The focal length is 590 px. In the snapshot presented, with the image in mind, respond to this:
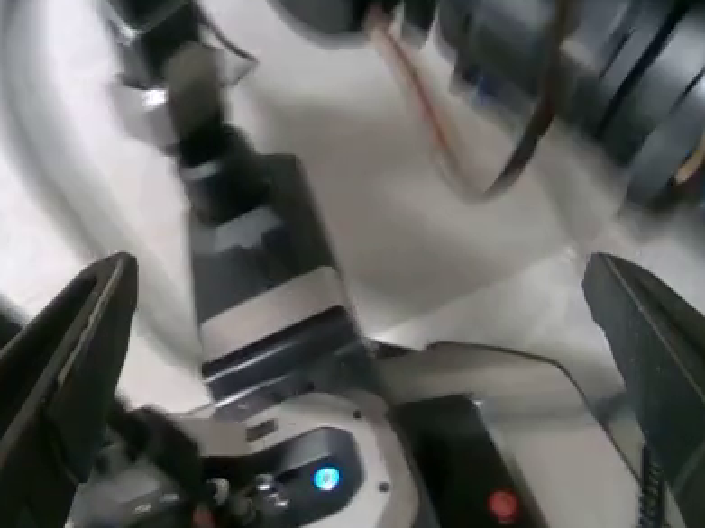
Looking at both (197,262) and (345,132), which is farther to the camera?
(345,132)

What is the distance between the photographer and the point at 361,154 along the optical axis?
828mm

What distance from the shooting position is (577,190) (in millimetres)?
938

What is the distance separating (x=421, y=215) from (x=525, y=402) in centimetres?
36.3

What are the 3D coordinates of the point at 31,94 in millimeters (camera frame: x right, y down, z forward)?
(-358, -189, 645)

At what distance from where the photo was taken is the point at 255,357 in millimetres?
507

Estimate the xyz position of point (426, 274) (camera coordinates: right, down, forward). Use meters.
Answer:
(0.123, 0.019, 1.014)

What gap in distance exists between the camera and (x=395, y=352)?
0.767m

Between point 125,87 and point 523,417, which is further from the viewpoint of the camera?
point 523,417

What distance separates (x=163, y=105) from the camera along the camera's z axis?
1.619 feet

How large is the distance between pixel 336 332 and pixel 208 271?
160mm

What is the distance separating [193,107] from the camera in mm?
519

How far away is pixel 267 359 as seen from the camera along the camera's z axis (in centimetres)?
50.6

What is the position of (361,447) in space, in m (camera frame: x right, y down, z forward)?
(0.006, 0.137, 0.438)

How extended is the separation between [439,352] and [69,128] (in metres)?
0.516

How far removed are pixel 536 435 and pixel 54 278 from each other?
666 millimetres

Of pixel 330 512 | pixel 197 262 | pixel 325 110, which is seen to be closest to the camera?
pixel 330 512

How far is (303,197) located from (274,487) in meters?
0.299

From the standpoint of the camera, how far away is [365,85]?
76.0 cm

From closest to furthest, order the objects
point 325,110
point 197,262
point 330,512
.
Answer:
1. point 330,512
2. point 197,262
3. point 325,110

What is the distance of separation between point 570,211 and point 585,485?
0.506 metres

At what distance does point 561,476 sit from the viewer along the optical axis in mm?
599

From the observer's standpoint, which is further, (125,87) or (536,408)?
(536,408)
